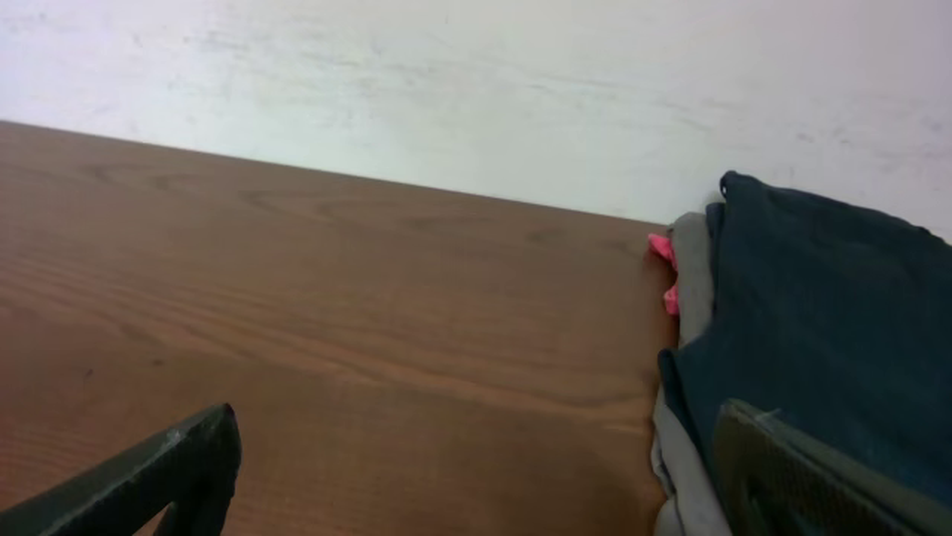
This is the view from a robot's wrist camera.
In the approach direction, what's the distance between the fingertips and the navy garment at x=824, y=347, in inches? 8.1in
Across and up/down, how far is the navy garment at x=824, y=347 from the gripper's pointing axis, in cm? 24.2cm right, then 11.7cm down
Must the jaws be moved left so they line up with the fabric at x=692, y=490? no
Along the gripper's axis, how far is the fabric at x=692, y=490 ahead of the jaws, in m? 0.108m
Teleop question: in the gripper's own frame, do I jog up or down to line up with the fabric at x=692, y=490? down
